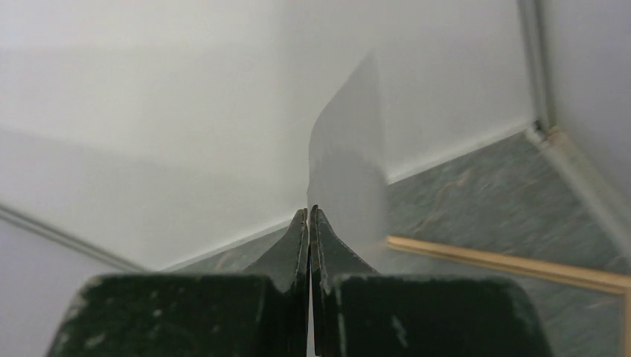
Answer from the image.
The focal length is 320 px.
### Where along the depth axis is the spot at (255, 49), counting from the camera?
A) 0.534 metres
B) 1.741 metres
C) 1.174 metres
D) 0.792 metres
A)

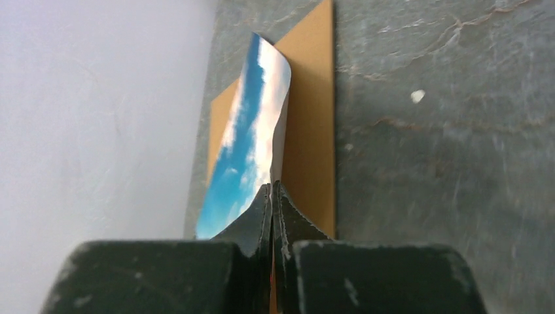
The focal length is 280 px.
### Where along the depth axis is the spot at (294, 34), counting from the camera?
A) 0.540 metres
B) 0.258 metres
B)

